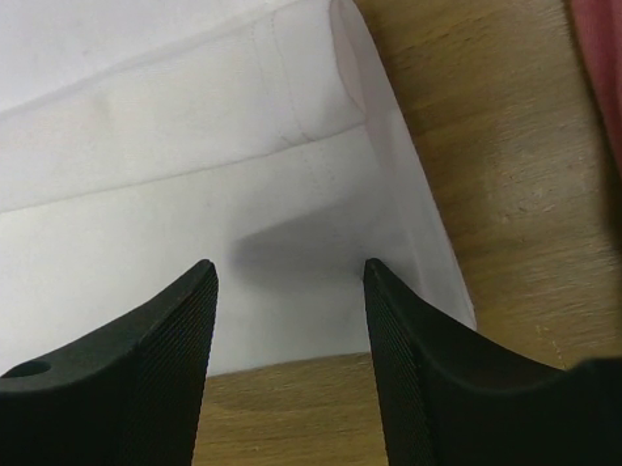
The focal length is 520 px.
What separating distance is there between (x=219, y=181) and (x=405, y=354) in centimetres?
8.8

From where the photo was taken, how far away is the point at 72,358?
0.271ft

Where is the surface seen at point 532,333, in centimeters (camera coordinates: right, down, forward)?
(6.4, 2.9, 14.9)

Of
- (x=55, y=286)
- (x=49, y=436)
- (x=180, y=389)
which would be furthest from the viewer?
(x=55, y=286)

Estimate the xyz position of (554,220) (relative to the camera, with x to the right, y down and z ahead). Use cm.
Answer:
(6.5, -0.3, 13.6)

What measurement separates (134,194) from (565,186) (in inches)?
5.06

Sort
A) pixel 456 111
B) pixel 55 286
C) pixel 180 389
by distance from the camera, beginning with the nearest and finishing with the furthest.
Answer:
1. pixel 180 389
2. pixel 456 111
3. pixel 55 286

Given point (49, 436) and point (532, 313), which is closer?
point (49, 436)

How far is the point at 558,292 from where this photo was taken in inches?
5.63

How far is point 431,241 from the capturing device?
14.6 centimetres

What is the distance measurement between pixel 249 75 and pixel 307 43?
0.73 inches

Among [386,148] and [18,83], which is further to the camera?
[18,83]

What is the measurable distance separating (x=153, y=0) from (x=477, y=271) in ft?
0.391

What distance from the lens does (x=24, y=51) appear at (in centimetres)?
15.6

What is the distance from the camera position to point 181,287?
0.124 meters

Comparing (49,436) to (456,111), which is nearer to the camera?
(49,436)

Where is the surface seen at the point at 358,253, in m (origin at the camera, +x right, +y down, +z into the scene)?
(0.014, 0.006, 0.155)

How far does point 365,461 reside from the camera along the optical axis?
0.596 ft

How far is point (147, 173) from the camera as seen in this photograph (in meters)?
0.160

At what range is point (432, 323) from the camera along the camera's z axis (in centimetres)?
9.7

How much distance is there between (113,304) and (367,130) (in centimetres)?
11.1

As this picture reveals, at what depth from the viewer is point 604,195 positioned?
13.1 centimetres

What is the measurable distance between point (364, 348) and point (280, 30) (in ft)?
0.325
